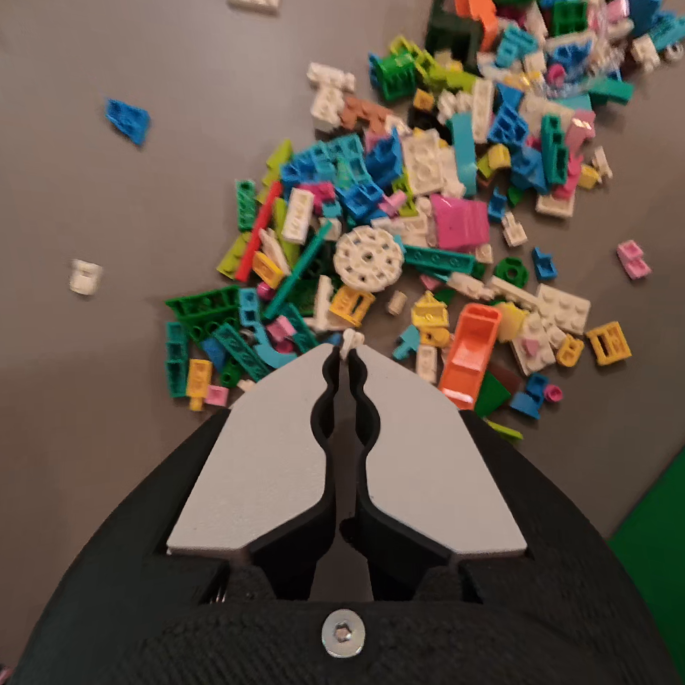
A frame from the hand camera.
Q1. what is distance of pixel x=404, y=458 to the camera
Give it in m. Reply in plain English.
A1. Relative to the camera, pixel x=404, y=458 sits at a depth of 0.079 m.

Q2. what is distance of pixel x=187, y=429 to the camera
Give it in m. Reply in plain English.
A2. Relative to the camera, pixel x=187, y=429 sits at a depth of 0.163 m.

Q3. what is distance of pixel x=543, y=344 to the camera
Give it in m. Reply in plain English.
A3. Relative to the camera, pixel x=543, y=344 sits at a depth of 0.169 m.

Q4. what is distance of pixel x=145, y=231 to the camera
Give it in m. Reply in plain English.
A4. Relative to the camera, pixel x=145, y=231 sits at a depth of 0.178 m.

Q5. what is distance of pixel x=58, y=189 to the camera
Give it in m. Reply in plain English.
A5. Relative to the camera, pixel x=58, y=189 sits at a depth of 0.180 m.

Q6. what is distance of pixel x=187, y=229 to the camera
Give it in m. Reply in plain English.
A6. Relative to the camera, pixel x=187, y=229 sits at a depth of 0.179 m.

